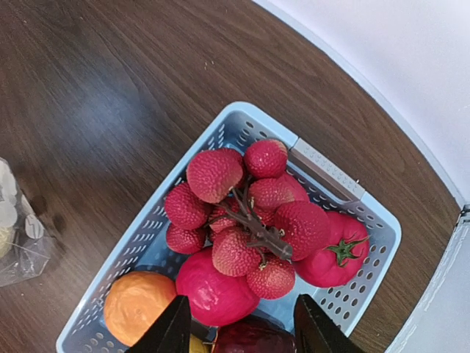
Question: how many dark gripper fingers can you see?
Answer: there are two.

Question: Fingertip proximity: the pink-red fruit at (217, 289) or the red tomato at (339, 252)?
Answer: The pink-red fruit

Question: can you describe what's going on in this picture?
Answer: a pale blue-grey plastic basket full of fruit sits on a dark wood surface, with a bunch of strawberries, a tomato and some other round pieces inside. a clear plastic bag is at the left edge and part of a big white object shows at the top right. two dark gripper fingers reach in from the bottom.

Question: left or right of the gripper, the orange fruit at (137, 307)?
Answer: Left

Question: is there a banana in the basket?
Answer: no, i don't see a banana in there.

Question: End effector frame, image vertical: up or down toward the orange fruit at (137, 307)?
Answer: Down

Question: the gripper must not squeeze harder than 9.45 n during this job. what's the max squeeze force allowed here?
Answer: the limit is 9.45 n.

